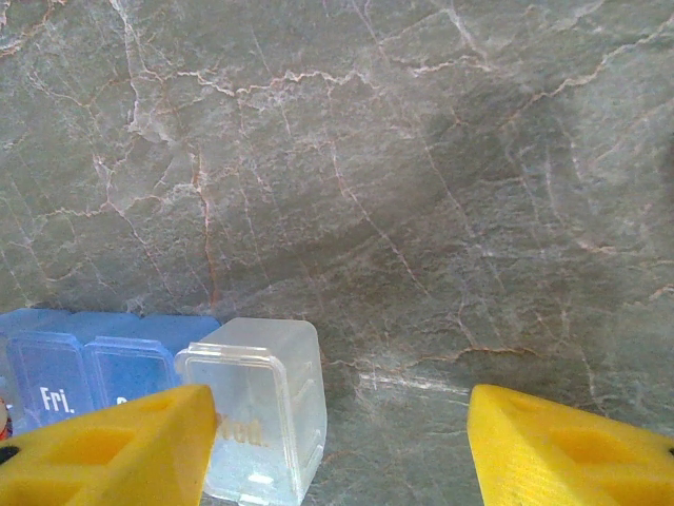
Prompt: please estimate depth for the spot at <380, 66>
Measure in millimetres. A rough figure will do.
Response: 86

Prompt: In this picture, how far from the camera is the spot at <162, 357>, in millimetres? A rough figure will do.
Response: 100

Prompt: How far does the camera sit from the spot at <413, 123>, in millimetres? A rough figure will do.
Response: 87

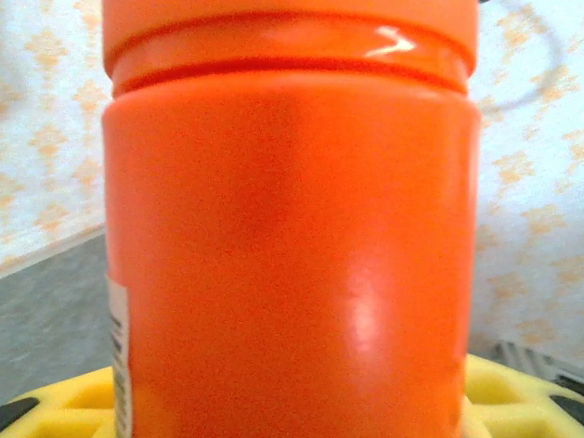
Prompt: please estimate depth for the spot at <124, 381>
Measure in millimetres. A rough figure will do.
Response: 54

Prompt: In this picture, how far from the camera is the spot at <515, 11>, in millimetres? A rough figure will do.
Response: 494

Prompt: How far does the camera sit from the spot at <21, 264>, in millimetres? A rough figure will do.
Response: 516

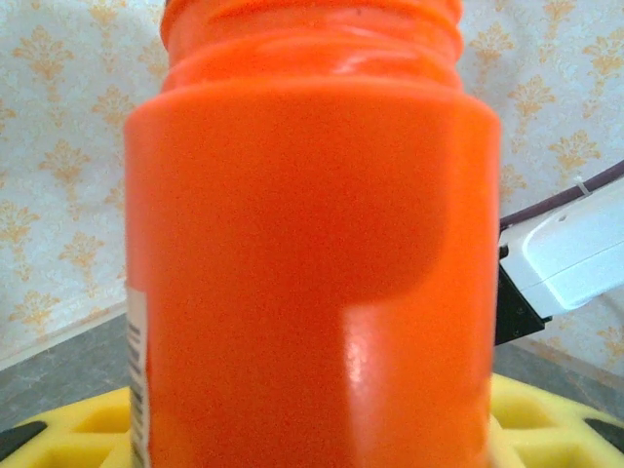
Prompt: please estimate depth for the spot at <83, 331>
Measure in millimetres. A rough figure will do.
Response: 532

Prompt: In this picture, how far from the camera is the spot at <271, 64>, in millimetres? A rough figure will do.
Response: 47

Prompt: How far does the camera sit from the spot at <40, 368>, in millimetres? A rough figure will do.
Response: 463

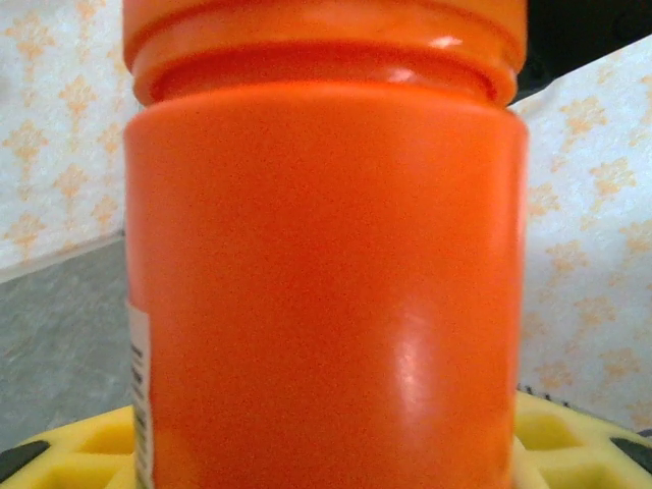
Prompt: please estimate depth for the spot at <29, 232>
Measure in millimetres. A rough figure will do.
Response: 554

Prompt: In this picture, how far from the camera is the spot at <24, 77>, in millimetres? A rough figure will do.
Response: 475

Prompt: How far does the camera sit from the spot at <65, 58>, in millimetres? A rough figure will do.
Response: 514

